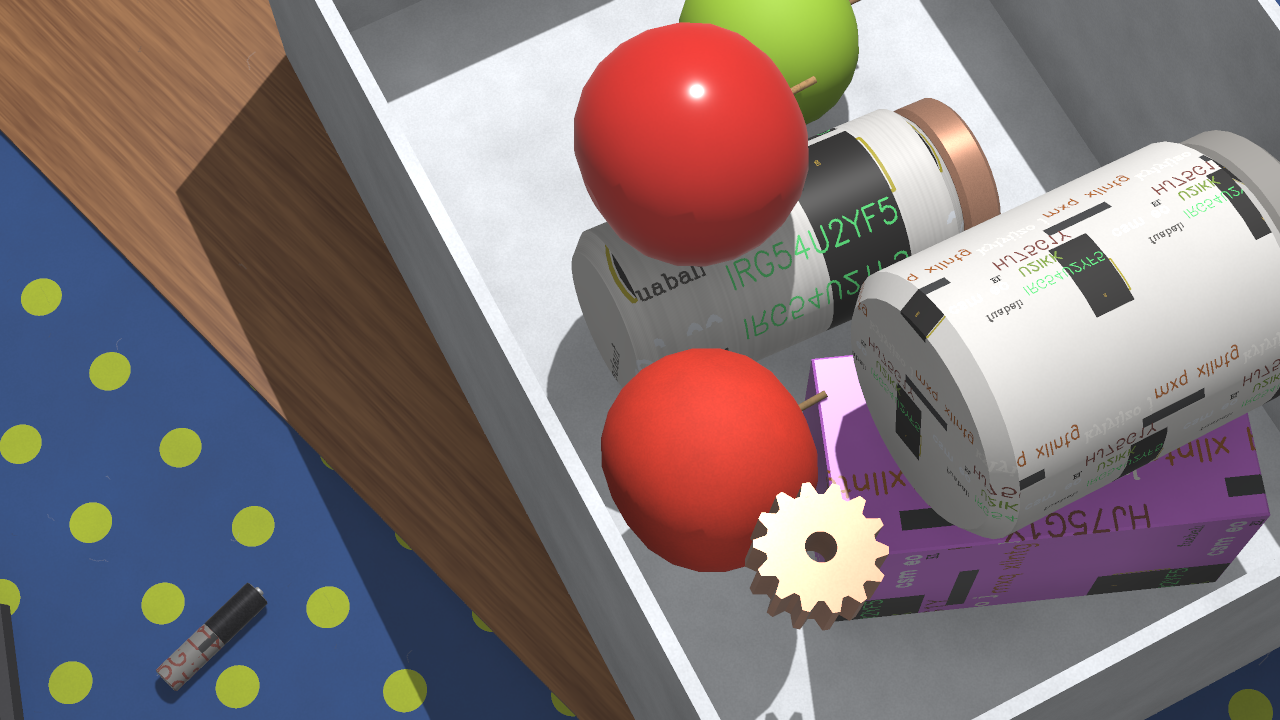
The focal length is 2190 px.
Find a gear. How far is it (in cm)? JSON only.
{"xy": [825, 536], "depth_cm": 67.0}
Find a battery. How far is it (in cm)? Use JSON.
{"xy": [212, 636], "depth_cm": 76.6}
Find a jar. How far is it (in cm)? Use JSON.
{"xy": [1078, 332], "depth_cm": 62.5}
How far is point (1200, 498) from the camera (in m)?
0.704
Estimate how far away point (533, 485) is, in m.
0.722
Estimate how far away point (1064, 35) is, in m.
0.813
